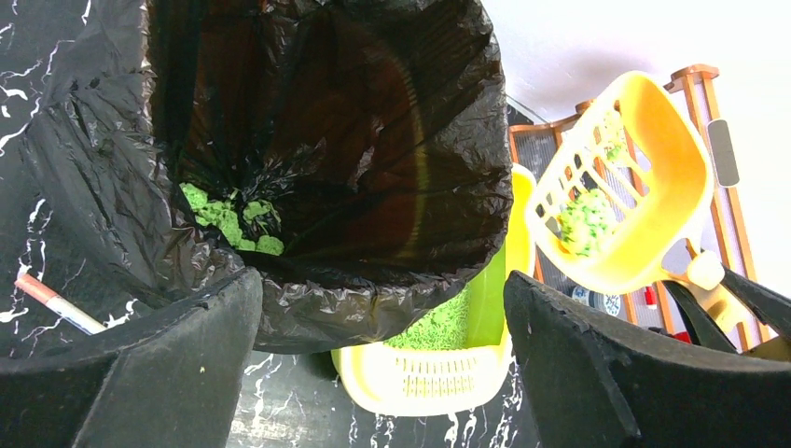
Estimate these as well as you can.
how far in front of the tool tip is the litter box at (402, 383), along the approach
Approx. 0.081 m.
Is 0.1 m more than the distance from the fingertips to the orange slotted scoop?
no
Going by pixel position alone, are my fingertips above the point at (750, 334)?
Yes.
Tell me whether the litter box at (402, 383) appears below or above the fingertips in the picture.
Below.
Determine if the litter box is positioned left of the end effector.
no
